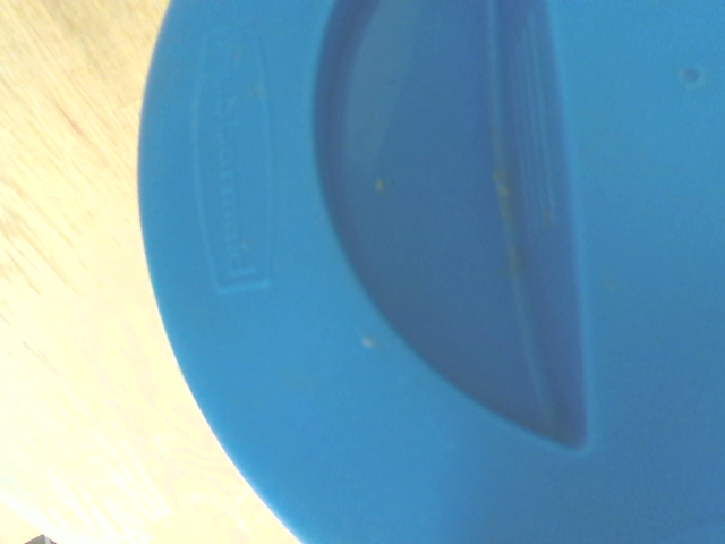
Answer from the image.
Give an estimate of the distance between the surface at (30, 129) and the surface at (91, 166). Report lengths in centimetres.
Just about 2.9 centimetres.
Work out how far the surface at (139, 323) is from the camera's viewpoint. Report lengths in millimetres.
Somewhere near 378 millimetres.
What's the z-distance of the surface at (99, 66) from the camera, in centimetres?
Maybe 28.9 centimetres.
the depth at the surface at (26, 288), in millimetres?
Somewhere near 349 millimetres.
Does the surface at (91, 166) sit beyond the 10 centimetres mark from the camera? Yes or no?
Yes.
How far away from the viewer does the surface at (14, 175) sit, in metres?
Somewhere near 0.309 metres.
